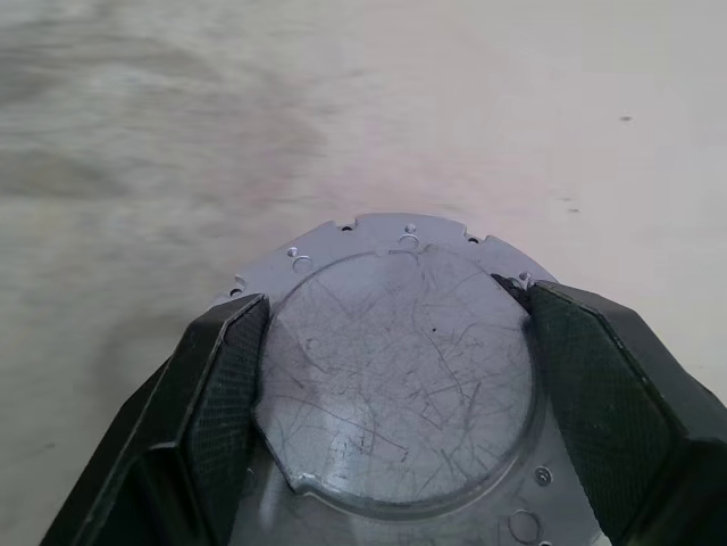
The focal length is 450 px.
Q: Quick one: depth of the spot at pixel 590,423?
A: approx. 2.9 in
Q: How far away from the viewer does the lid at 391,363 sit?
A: approx. 3.6 in
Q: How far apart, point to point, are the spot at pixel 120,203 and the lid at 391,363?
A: approx. 4.6 in
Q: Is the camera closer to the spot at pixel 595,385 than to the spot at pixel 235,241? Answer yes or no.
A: yes
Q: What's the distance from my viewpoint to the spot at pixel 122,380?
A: approx. 4.7 in
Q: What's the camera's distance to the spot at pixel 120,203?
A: approx. 6.1 in
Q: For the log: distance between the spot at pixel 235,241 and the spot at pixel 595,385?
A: approx. 4.6 in
